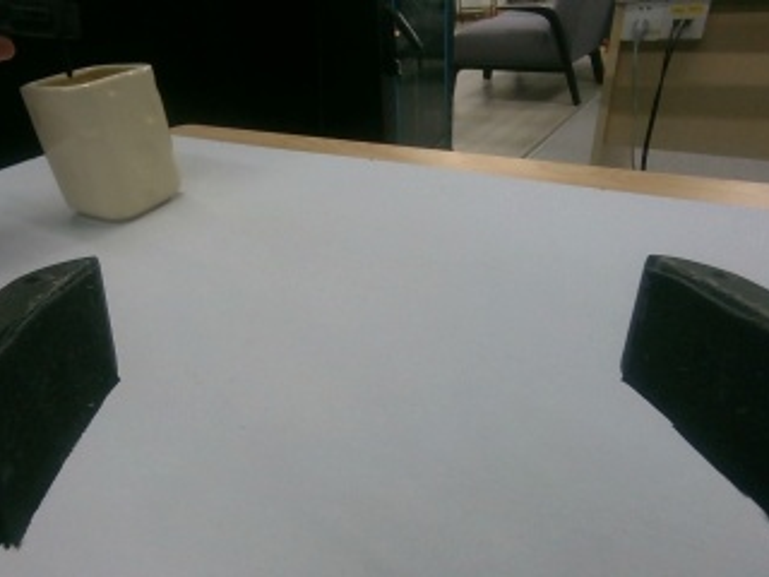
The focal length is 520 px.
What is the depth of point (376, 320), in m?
0.277
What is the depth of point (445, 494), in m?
0.184
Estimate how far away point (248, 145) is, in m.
0.580
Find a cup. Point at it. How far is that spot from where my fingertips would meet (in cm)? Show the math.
Where the fingertips would meet: at (372, 318), depth ≈ 11.2 cm
Cup: at (97, 111), depth ≈ 37.8 cm
Forward = object depth - fingertip depth = 37.8 - 11.2 = 26.6 cm
Right of the fingertips ≈ -17.9 cm
Down from the fingertips ≈ -13.5 cm
Total distance = √(forward² + right² + down²) = √(26.6² + (-17.9)² + (-13.5)²) = 34.8 cm
